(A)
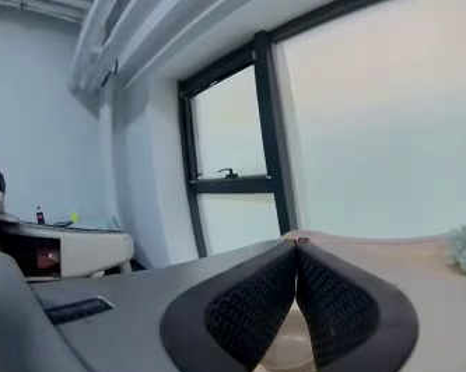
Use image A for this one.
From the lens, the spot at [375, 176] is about 78.7 centimetres away.
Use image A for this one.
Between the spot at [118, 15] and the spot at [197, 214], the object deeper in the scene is the spot at [197, 214].
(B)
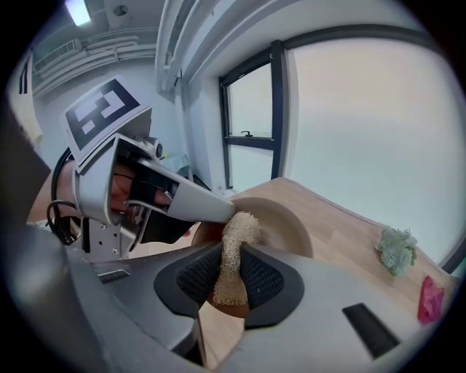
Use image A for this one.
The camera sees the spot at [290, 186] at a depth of 109.1 centimetres.
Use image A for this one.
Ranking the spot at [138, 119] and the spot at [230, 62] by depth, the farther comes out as the spot at [138, 119].
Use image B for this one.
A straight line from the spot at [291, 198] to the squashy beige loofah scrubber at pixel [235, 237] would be 40.3 centimetres long.
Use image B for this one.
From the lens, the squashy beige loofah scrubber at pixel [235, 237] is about 10.6 centimetres away.
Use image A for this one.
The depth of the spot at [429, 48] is 47.8 centimetres.
